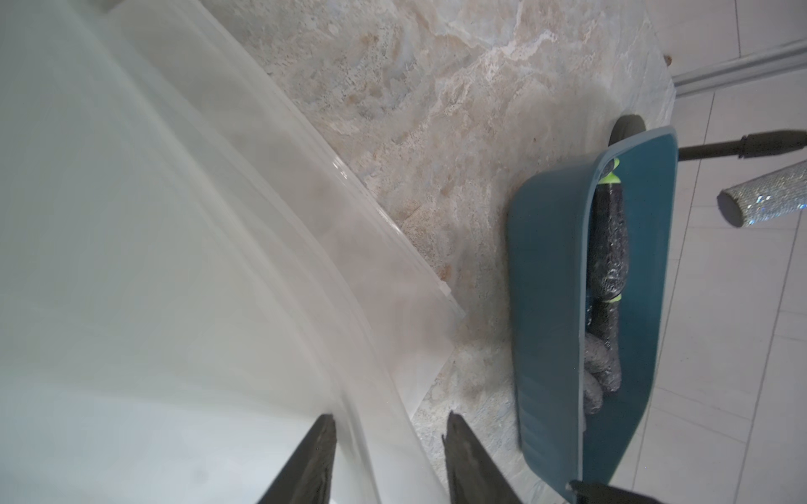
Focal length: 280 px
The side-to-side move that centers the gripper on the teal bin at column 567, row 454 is 15.9 cm to the right.
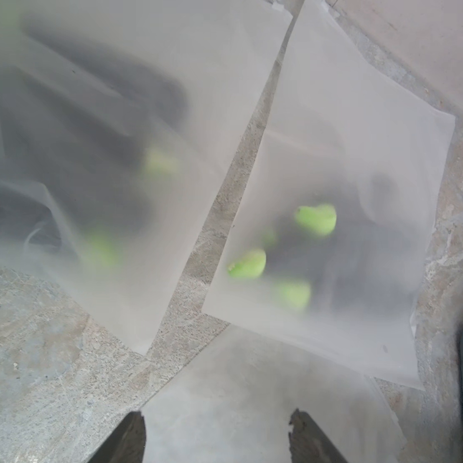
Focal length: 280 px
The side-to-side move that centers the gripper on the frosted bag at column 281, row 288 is 6.2 cm to the right.
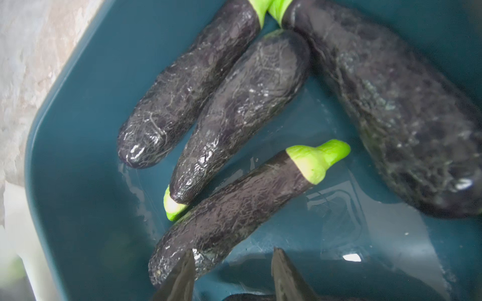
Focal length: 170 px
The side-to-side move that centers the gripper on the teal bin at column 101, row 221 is 11.0 cm to the left.
